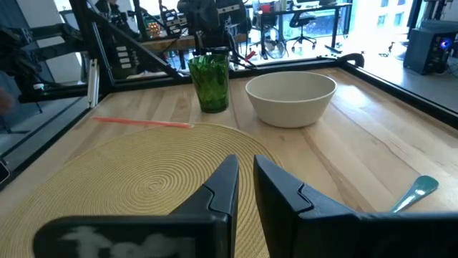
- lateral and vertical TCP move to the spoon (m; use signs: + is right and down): 0.229, 0.108
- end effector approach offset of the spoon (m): 0.142
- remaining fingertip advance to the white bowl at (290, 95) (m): 0.409
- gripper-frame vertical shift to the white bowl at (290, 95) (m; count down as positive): 0.059
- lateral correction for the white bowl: right
